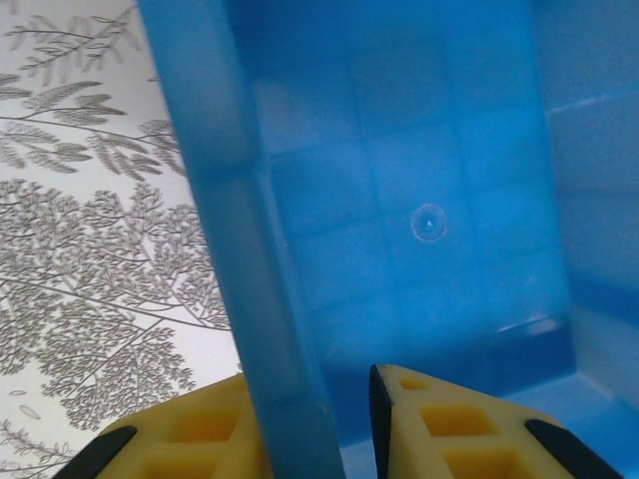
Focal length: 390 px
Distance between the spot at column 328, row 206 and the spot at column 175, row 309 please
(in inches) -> 3.1 in.
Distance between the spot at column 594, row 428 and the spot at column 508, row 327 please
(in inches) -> 2.1 in.
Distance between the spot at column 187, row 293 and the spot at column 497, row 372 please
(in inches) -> 6.0 in.
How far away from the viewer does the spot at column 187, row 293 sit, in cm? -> 16.5 cm.
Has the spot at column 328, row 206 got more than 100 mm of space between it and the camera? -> Yes.
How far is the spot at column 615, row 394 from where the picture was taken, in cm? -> 17.3 cm.
